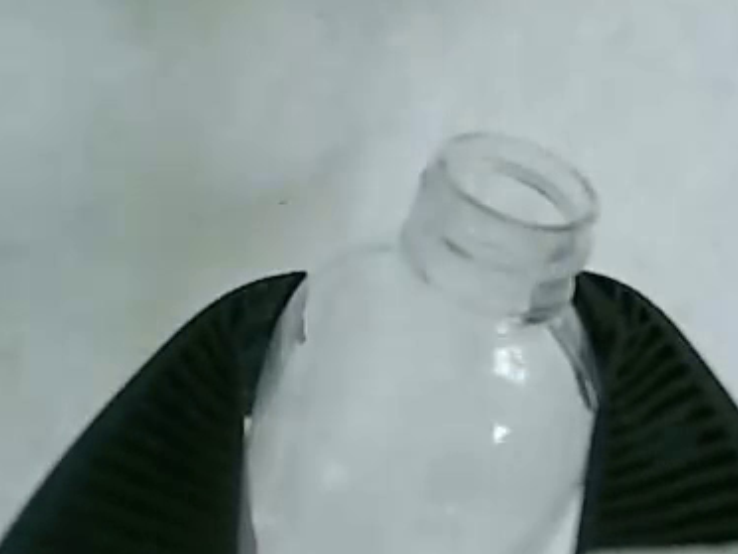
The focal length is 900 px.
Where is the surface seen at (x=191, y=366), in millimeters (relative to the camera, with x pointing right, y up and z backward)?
(-22, -11, -114)

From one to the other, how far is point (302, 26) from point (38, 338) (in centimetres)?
8.2

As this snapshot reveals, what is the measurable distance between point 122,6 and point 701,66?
0.379 feet

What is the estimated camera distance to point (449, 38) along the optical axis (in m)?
0.172

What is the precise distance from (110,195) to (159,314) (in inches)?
1.09

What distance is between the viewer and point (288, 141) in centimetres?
17.6

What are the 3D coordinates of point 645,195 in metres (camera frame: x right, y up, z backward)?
(0.060, 0.018, -0.192)

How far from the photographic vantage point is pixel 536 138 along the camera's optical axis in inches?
7.21

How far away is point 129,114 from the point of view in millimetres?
170

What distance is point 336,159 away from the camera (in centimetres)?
17.9

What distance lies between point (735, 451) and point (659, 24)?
10.8 cm

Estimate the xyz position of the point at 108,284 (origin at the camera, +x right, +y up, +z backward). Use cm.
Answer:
(-5.2, -0.1, -18.5)

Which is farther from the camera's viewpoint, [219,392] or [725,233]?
[725,233]

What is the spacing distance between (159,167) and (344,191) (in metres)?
0.036

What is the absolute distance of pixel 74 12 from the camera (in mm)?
161

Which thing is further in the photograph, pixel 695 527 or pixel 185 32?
pixel 185 32

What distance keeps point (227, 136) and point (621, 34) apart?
8.1 cm

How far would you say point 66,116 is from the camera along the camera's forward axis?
6.64 inches

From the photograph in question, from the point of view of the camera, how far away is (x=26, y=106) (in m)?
0.167

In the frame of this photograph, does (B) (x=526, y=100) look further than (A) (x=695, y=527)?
Yes

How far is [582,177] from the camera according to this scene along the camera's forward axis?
188 millimetres
